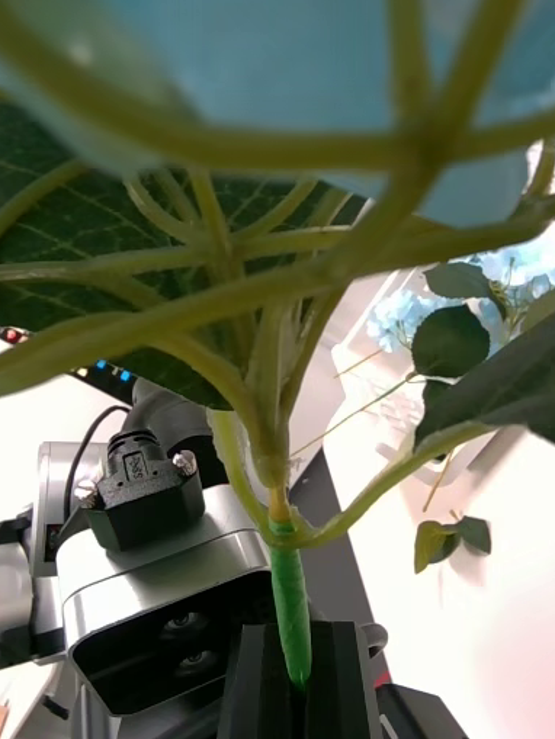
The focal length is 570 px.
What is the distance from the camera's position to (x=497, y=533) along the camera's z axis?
56.2 centimetres

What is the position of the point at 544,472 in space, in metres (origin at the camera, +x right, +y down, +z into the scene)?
(0.257, 0.099, 0.545)

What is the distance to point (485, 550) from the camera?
560 millimetres

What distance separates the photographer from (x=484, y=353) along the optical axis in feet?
2.09

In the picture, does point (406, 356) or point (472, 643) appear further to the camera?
point (406, 356)

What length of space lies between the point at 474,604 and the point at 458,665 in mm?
56

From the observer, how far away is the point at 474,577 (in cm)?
56.3

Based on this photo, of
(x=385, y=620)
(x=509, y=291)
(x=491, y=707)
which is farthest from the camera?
(x=385, y=620)

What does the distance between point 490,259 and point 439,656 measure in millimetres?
394

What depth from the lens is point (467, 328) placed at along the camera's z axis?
25.06 inches

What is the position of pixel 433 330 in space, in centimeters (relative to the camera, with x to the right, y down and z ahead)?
(17.4, -4.4, 63.4)

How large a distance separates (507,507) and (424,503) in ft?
0.43

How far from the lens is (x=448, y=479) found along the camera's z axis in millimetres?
624

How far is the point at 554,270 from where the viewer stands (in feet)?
1.70

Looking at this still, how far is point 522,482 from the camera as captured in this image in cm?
56.4

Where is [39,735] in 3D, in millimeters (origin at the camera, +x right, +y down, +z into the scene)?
(-1390, 2146, 3385)

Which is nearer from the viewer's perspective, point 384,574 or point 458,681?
point 458,681

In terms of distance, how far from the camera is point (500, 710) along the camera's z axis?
1.546 ft

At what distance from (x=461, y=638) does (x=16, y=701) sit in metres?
3.00

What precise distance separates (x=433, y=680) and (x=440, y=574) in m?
0.10

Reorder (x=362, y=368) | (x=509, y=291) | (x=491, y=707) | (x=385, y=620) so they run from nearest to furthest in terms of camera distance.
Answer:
(x=491, y=707)
(x=509, y=291)
(x=385, y=620)
(x=362, y=368)

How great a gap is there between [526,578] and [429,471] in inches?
5.83

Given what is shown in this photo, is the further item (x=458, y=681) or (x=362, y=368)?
(x=362, y=368)
